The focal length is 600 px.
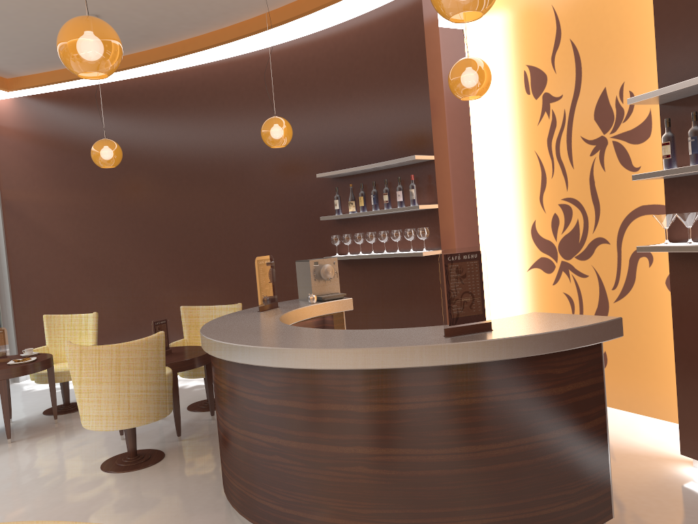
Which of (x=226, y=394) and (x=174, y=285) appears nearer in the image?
(x=226, y=394)

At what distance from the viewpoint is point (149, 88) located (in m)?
7.50

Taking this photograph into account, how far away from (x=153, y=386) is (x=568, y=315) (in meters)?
2.99

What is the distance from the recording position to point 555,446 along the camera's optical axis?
2.86 metres

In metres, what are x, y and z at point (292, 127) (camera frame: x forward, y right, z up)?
(6.73, -0.63, 1.50)

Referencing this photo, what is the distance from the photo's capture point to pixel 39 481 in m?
4.47

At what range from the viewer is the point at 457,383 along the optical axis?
2.77m

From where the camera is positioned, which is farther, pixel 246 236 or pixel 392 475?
pixel 246 236

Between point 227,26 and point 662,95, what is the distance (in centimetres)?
479

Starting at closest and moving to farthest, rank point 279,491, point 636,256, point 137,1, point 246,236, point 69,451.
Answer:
point 279,491 < point 636,256 < point 69,451 < point 137,1 < point 246,236

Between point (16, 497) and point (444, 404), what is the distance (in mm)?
3254

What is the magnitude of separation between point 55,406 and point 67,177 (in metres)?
3.26

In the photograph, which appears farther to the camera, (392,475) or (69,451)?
(69,451)

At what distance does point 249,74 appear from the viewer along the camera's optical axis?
697 centimetres

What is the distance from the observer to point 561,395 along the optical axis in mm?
2867

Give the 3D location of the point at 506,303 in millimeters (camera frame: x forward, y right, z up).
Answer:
(6020, 1565, -417)

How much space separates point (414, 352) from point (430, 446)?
18.0 inches

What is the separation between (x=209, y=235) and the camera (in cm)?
737

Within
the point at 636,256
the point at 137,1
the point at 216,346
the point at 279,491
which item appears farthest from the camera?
the point at 137,1

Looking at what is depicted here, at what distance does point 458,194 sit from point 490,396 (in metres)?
4.22

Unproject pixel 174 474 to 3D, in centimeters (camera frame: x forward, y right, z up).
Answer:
(438, -126, -154)

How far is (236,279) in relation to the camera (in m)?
7.26

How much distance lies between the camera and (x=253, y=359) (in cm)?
308
